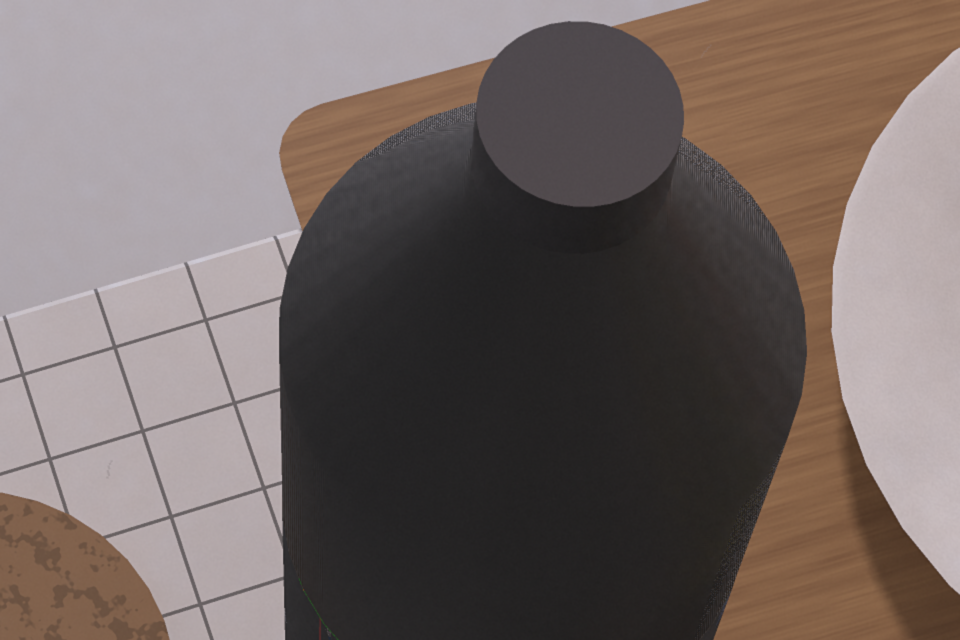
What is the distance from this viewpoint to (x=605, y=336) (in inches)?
18.99

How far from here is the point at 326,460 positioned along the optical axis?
51.7cm

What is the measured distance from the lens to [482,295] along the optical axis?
1.578 feet

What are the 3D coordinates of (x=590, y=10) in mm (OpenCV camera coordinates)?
(54, -152, 1567)

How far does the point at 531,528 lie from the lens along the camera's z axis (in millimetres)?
505

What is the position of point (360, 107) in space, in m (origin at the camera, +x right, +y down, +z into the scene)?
(-0.030, -0.054, 0.807)

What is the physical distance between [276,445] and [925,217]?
0.555 feet

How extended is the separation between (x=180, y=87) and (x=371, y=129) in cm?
74.6

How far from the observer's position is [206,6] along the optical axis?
1.557m

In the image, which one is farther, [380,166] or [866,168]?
[866,168]

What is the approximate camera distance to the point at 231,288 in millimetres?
785

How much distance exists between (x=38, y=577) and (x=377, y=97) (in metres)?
0.152

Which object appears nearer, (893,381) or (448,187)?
(448,187)

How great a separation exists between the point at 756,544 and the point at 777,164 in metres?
0.102

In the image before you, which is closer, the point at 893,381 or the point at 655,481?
the point at 655,481

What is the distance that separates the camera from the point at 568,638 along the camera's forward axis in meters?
0.540

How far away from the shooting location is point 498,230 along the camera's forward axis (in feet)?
1.541

